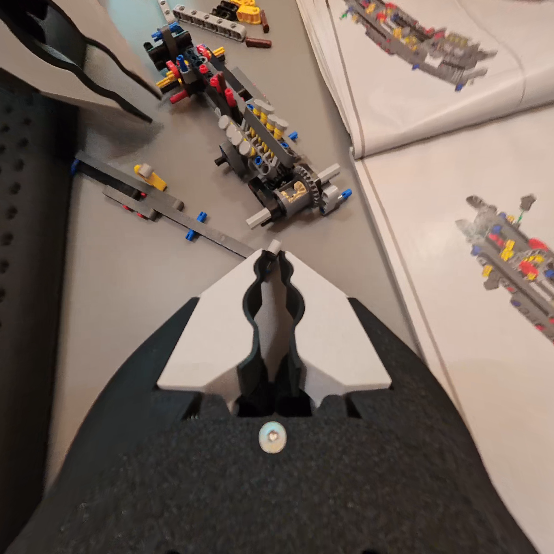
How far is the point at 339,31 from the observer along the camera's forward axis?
7.54 inches

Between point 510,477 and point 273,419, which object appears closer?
point 273,419

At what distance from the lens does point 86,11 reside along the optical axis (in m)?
0.142

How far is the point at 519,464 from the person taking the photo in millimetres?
116

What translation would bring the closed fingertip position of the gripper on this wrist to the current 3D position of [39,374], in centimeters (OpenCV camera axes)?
(-16.2, 8.3, 0.8)

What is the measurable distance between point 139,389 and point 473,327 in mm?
164

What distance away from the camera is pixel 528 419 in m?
0.119

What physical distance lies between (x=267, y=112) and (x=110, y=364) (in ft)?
0.657

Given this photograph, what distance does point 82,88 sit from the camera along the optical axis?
161 millimetres

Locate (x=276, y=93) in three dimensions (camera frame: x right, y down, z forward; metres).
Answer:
(-0.001, -0.154, 0.196)

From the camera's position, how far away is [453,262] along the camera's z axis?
0.464 feet

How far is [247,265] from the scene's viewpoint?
4.59 inches

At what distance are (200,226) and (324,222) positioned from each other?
3.58 inches

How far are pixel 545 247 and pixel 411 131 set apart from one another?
0.345ft

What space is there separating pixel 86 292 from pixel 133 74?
0.540 ft

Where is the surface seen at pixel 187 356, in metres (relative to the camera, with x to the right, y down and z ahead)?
(-0.027, 0.024, 0.071)

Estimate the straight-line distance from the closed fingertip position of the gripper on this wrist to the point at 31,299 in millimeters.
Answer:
179

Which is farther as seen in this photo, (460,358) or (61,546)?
(460,358)

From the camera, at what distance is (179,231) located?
180 mm

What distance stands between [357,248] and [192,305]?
11.2 cm

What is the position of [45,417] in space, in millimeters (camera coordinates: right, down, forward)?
(-157, 95, 157)

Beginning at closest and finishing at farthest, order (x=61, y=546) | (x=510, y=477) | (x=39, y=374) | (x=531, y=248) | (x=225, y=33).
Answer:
(x=61, y=546) → (x=510, y=477) → (x=531, y=248) → (x=39, y=374) → (x=225, y=33)

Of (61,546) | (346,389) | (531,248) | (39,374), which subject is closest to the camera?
(61,546)

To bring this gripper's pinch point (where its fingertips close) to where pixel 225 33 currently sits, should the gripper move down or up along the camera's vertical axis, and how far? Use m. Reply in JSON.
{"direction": "up", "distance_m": 0.215}

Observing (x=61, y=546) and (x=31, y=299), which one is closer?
(x=61, y=546)

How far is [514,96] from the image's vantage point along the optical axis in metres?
0.143

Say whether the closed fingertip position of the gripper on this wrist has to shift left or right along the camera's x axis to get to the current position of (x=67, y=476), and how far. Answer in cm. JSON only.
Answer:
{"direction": "left", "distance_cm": 4.2}
